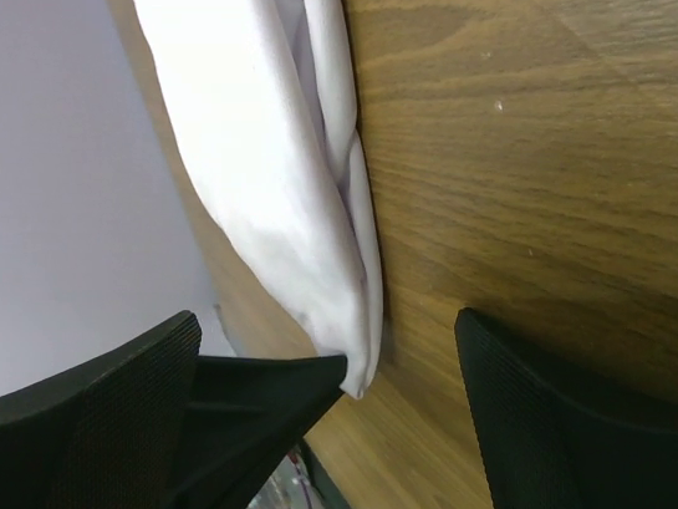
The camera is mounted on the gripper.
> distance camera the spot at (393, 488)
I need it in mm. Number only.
298
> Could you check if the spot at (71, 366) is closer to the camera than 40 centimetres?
No
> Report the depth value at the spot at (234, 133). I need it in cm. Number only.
22.6
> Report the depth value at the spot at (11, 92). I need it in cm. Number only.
60.2
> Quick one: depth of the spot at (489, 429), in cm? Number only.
11.8
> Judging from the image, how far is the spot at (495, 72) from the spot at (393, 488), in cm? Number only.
26.6
